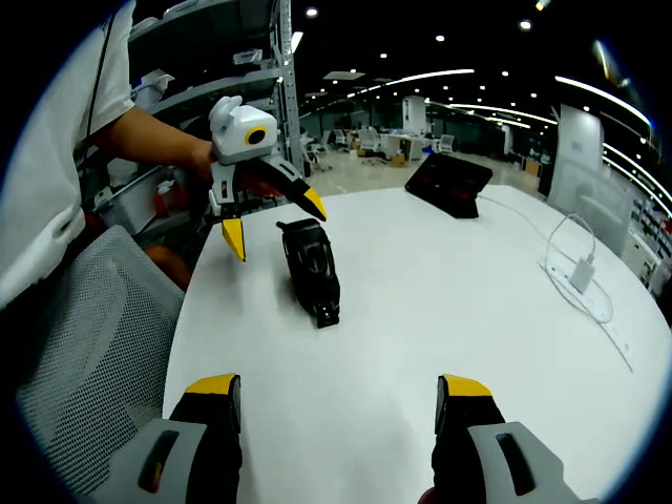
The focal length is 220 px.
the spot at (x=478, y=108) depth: 355 centimeters
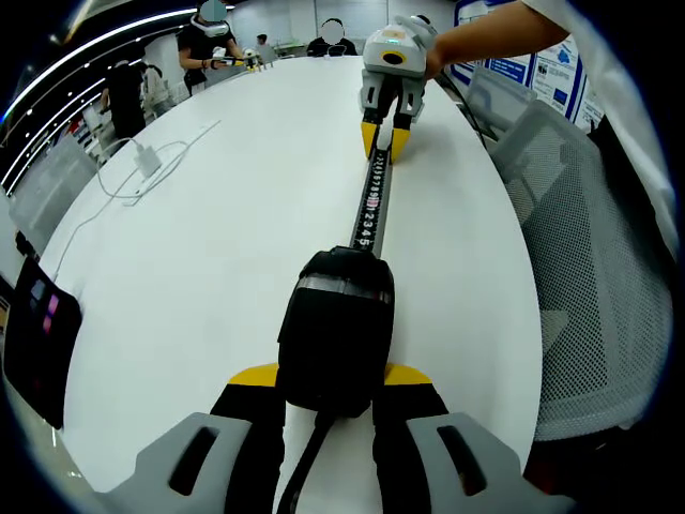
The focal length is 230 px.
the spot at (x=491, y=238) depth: 21 centimeters
